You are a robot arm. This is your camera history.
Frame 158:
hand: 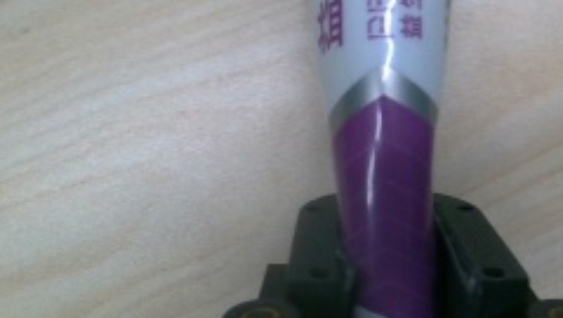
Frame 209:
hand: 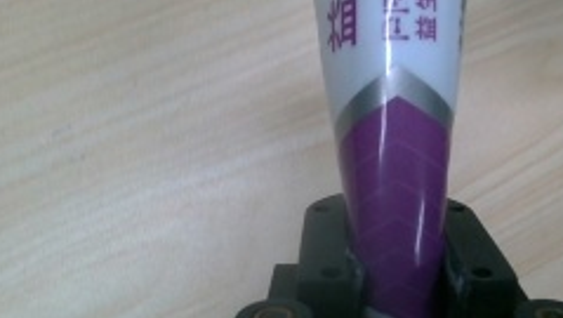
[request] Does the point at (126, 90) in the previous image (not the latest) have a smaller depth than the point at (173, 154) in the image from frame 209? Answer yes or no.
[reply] Yes
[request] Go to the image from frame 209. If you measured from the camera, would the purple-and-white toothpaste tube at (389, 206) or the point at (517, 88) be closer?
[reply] The purple-and-white toothpaste tube at (389, 206)
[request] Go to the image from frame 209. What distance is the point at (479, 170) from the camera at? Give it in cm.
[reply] Around 17.5 centimeters
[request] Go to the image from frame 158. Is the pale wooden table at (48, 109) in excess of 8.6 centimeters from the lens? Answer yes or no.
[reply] Yes
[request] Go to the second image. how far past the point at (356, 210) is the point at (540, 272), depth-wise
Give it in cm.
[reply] Around 8.2 centimeters
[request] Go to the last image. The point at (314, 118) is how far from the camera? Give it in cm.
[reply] Around 17.7 centimeters
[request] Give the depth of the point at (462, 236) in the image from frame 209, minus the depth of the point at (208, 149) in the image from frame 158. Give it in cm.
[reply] -2.7 centimeters
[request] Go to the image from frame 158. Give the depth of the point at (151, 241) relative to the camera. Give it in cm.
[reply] Around 11.5 centimeters
